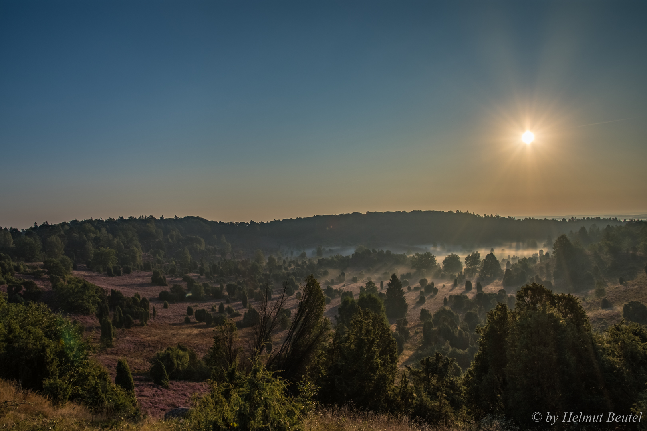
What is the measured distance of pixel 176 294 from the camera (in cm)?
7475

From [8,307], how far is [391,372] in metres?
25.3

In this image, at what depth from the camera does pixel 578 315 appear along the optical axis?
1448 centimetres

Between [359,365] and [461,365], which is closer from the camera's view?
[359,365]

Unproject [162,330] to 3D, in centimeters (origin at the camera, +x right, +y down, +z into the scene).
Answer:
(-2543, 1822, 5122)

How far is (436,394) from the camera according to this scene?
19.2 m

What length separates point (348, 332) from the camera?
20172mm

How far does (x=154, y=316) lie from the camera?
190 feet

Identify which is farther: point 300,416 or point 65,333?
point 65,333

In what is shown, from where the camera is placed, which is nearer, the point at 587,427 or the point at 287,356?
the point at 587,427

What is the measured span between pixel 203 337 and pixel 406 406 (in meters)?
39.4

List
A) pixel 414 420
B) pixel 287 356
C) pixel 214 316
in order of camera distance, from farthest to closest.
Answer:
pixel 214 316 > pixel 287 356 > pixel 414 420

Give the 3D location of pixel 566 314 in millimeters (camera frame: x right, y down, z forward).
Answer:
(11164, 4541, 14875)

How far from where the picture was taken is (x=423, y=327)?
164 feet

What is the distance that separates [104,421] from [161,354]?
23662 millimetres

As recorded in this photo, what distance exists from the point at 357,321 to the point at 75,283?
58.2m

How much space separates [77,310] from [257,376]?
60.7 meters

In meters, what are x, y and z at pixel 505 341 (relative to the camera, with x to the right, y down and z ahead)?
(9.11, 6.34, 16.25)

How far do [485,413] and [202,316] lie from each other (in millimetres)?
53120

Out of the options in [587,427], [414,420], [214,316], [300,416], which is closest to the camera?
[300,416]

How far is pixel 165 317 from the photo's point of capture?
59.8 metres

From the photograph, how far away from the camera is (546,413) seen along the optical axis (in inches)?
517

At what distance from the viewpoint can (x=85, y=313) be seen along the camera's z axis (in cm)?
5234
